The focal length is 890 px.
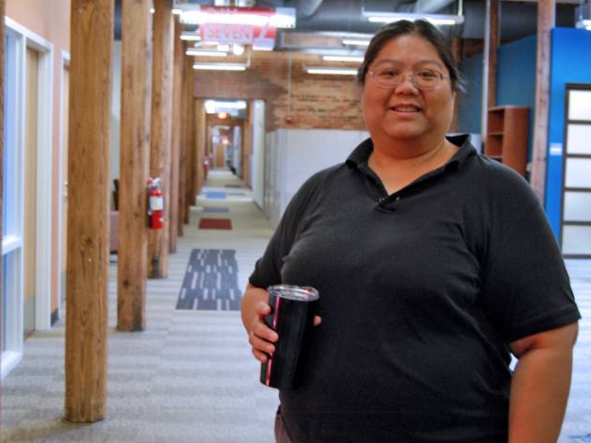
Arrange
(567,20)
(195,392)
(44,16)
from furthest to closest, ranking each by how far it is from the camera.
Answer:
(567,20)
(44,16)
(195,392)

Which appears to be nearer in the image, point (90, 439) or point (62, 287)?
point (90, 439)

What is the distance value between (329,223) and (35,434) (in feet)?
9.99

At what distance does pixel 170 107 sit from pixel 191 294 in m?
2.23

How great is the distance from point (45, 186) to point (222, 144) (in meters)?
55.3

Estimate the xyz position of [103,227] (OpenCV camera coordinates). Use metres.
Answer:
(-0.96, 0.03, 4.49)

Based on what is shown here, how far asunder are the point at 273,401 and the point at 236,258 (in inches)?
255

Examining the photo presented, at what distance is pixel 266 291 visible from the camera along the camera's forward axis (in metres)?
2.09

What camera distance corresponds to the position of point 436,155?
1.84m

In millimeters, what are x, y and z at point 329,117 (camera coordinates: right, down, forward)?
(757, -2323, 19832)

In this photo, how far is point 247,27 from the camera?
38.5 feet

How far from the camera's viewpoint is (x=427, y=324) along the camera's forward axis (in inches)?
66.5

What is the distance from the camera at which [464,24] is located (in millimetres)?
14400

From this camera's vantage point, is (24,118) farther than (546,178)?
No

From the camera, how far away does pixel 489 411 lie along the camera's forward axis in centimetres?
172

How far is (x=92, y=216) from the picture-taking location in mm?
4448

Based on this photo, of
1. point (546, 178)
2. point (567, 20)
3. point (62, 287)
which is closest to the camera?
point (62, 287)

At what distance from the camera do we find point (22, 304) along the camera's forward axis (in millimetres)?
5855

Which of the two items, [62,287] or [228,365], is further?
[62,287]

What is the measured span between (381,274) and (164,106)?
7.92 meters

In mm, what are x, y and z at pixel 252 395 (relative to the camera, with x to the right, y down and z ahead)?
(-252, 1012, 5182)

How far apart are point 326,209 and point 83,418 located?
3105 mm

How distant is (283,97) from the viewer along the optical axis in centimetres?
1946
